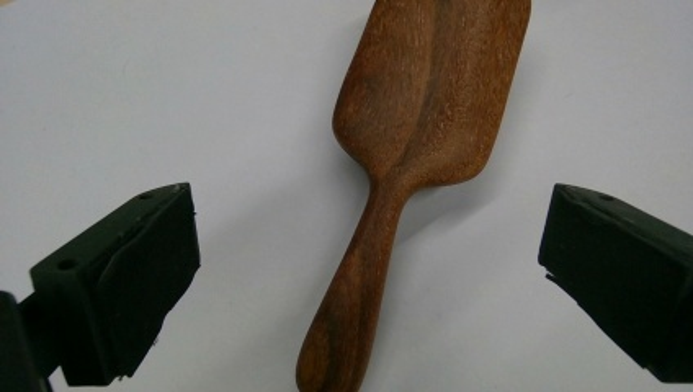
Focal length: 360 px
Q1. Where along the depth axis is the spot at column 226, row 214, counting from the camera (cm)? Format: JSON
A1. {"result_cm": 20.1}

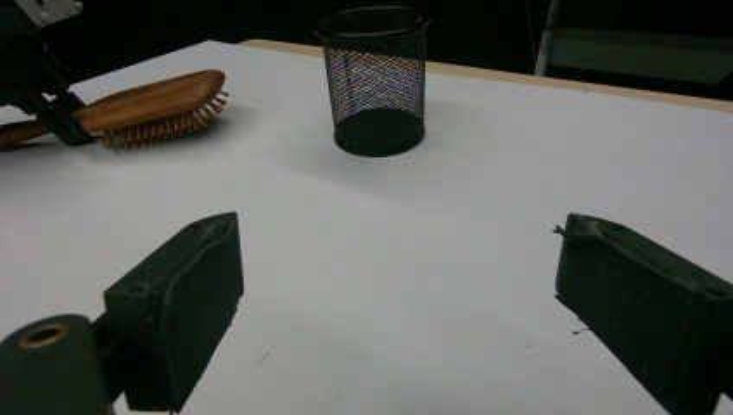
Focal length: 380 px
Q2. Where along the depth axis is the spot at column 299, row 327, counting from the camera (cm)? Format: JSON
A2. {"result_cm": 19.3}

